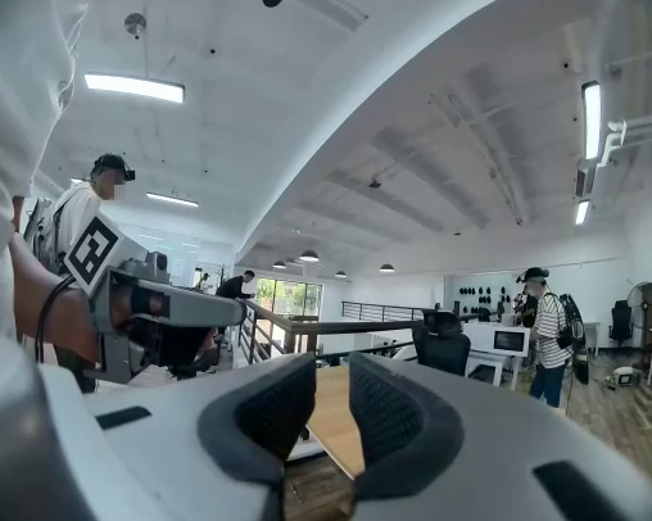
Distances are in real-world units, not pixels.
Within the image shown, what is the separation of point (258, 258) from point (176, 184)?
12.481 feet

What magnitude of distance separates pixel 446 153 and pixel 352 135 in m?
2.679

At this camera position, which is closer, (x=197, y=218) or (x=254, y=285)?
(x=197, y=218)

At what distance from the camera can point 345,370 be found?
112.7 centimetres

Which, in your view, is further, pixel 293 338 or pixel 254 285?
pixel 254 285

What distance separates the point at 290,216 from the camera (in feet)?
18.548

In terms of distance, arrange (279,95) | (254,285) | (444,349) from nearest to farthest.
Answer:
1. (444,349)
2. (279,95)
3. (254,285)

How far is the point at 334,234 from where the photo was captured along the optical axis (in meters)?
6.623

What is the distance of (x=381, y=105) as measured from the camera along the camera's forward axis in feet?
2.648

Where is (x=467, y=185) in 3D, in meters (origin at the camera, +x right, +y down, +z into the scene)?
(2.962, -1.586, 3.348)

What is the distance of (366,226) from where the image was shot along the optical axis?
19.568 feet

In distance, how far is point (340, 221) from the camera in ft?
18.296

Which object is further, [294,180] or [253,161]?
[253,161]

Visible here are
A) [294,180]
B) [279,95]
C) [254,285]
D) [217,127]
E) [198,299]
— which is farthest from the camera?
[254,285]

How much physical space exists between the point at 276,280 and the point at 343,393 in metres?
6.730

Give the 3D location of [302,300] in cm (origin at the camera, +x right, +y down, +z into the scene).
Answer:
(-91.3, 154.9, 730.0)

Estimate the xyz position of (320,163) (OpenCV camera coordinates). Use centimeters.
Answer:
(-4.5, -70.6, 132.4)

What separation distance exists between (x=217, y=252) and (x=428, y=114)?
555.7 centimetres

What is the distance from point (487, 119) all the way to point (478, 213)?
11.525 feet

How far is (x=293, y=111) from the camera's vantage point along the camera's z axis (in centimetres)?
234.8

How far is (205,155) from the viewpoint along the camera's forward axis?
3329mm

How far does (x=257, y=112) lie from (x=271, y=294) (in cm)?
598.8

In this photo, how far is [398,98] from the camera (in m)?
0.746
